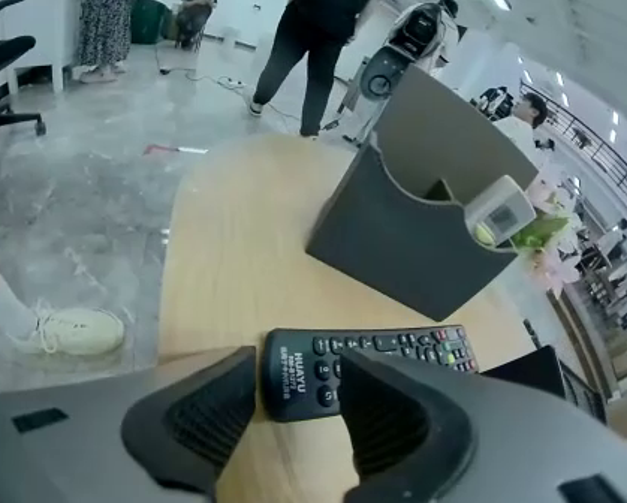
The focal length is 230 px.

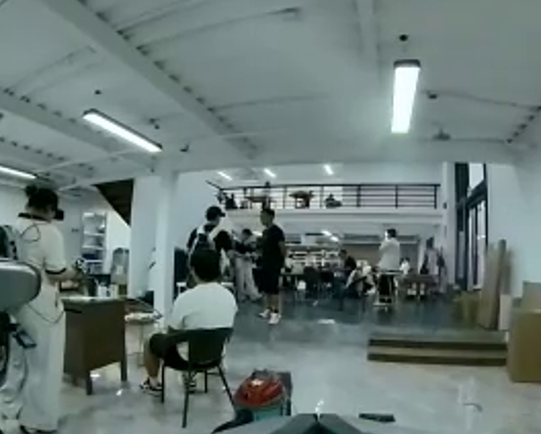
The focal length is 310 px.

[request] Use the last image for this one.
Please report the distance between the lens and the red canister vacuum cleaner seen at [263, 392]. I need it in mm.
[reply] ~1520 millimeters
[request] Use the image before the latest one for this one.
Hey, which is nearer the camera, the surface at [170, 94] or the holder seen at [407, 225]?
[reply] the holder seen at [407, 225]
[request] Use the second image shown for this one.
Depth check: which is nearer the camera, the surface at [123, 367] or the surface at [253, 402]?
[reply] the surface at [253, 402]
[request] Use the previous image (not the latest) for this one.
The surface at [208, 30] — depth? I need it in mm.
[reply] ~3415 millimeters
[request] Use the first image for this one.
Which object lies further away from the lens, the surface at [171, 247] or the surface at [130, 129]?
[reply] the surface at [130, 129]
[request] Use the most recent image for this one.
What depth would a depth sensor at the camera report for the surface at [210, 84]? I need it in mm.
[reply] ~3078 millimeters
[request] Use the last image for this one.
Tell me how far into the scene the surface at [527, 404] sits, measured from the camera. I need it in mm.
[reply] ~1674 millimeters
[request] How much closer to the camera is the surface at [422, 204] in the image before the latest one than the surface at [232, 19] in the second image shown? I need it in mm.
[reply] 2024 millimeters
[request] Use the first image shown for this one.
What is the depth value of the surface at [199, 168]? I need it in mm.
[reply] ~207 millimeters
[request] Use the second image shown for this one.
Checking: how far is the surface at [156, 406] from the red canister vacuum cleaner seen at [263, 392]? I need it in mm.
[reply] ~1071 millimeters
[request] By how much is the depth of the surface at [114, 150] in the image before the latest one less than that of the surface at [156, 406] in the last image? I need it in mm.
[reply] 1318 millimeters
